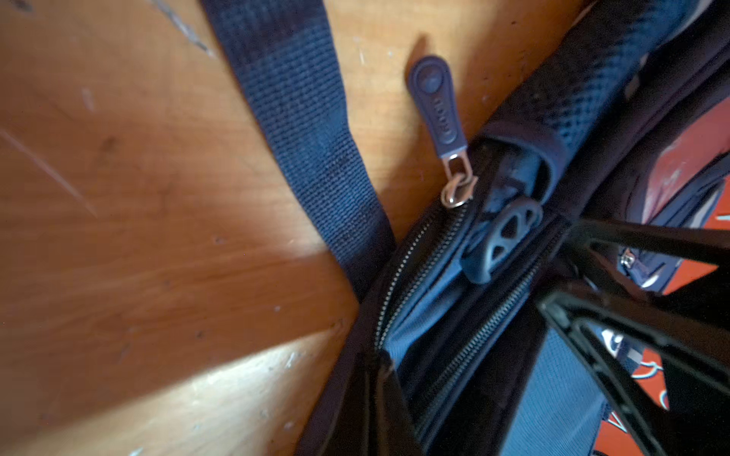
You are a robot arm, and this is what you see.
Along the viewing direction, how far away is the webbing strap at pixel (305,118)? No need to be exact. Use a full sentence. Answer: The webbing strap at pixel (305,118) is at a depth of 3 inches.
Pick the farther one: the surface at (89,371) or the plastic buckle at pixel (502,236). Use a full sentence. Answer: From the camera's viewpoint, the farther of the surface at (89,371) and the plastic buckle at pixel (502,236) is the plastic buckle at pixel (502,236).
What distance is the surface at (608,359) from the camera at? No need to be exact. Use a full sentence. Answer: In camera coordinates, the surface at (608,359) has a depth of 4 inches.
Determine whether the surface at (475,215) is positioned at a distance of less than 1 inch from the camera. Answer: nope
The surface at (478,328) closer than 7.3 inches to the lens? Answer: yep
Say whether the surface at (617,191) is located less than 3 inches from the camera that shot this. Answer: nope
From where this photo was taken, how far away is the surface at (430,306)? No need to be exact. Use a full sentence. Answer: The surface at (430,306) appears at a camera distance of 4 inches.
